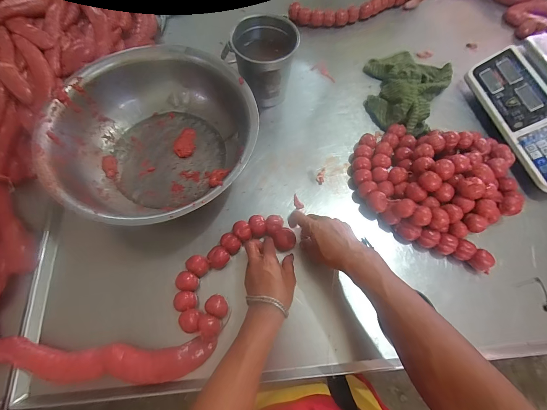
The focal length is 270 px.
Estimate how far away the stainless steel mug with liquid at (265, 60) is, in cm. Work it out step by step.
Opposite edges: (260, 14), (260, 108)
True span ≈ 20.5 cm
Span in the image = 108 − 14 = 94 px
Depth = focal length × true span ÷ span in the image = 270 × 20.5 ÷ 94 = 58.9 cm
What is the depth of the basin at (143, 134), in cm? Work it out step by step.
Opposite edges: (33, 134), (258, 134)
True span ≈ 45.0 cm
Span in the image = 258 − 33 = 225 px
Depth = focal length × true span ÷ span in the image = 270 × 45.0 ÷ 225 = 54.0 cm
